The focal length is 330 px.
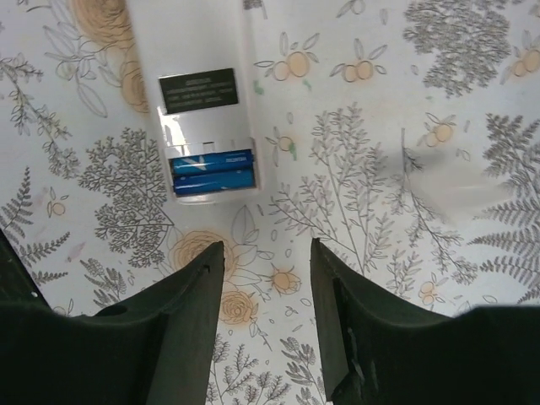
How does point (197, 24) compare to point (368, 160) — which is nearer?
point (197, 24)

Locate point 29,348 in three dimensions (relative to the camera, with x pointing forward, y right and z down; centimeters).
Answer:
(3.5, -2.5, 1.5)

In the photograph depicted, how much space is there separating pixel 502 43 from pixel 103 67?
0.216 metres

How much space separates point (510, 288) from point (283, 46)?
0.736 ft

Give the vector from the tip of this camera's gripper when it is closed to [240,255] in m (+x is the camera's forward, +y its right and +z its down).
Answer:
(0.062, -0.018, 0.012)

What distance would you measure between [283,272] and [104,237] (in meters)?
0.114

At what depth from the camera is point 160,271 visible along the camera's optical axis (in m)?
0.212

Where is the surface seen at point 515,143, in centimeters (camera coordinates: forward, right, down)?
(19.9, 14.9, -3.8)

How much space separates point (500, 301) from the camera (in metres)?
0.235

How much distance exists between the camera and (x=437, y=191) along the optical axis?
20.6cm

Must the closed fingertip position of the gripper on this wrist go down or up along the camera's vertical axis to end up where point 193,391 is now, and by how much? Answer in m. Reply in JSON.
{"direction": "down", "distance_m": 0.032}

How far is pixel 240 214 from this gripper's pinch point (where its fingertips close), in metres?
0.058

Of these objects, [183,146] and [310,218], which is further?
[310,218]

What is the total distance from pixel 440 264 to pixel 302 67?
15.7 centimetres

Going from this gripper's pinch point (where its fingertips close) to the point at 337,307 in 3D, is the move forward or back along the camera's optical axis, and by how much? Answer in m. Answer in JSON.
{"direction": "back", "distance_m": 0.060}

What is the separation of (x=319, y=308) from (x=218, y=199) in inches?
3.51

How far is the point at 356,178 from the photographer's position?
0.656 ft

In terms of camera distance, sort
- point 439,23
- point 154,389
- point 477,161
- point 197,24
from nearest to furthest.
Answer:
point 154,389 < point 197,24 < point 439,23 < point 477,161

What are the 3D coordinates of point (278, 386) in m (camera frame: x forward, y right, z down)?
(0.248, 0.006, 0.136)

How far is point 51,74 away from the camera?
0.172 m

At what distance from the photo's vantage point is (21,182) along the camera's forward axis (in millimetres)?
189

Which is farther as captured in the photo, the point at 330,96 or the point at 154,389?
the point at 330,96

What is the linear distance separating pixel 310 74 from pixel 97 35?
112 mm

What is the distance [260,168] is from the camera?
0.181m

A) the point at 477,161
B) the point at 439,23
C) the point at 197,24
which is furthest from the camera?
the point at 477,161

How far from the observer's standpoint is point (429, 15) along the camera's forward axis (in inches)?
6.85

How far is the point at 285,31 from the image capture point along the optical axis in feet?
0.566
